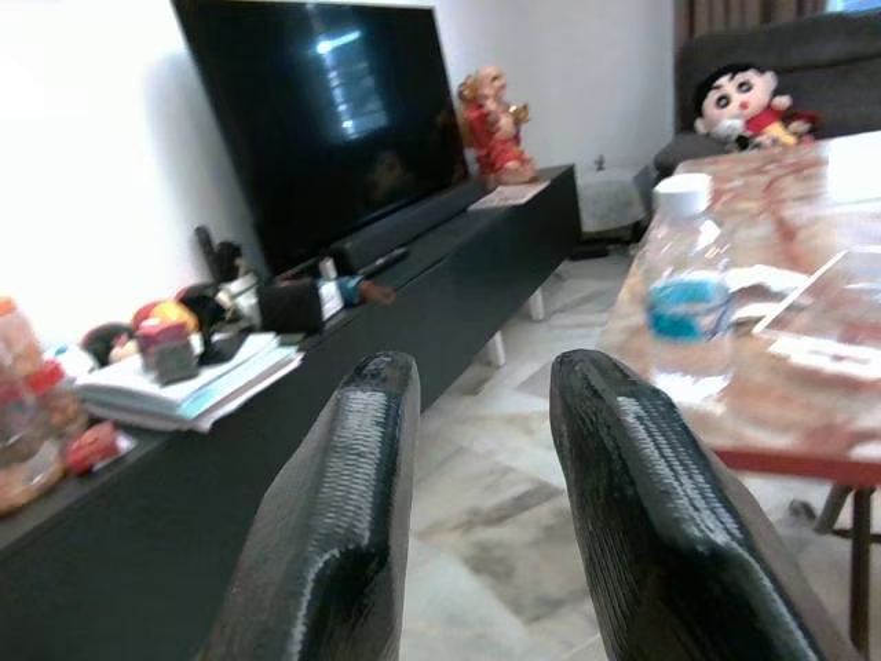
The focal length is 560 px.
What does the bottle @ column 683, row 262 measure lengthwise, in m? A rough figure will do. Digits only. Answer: 0.14
